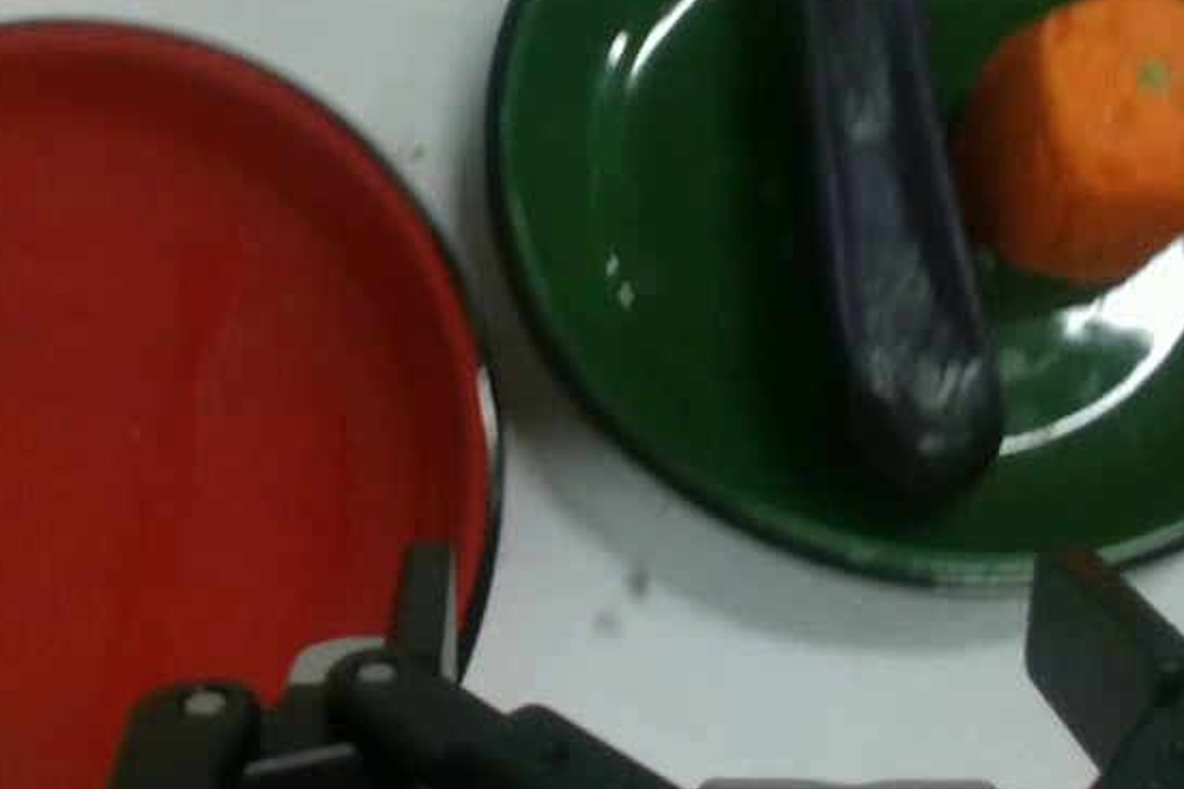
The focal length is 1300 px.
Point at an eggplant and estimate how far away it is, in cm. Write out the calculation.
Pixel: (927, 411)
Opposite edges: (812, 177), (946, 155)
Size in pixels = √((946 - 812)² + (177 - 155)²) = 136 px
True size ≈ 3.1 cm
Depth = focal length × true size / size in pixels = 1300 × 3.1 / 136 = 29.6 cm
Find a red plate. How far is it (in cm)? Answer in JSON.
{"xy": [166, 312], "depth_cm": 34.2}
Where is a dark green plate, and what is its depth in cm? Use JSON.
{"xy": [650, 175], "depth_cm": 34.5}
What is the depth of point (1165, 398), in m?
0.32
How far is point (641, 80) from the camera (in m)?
0.35
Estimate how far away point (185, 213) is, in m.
0.34
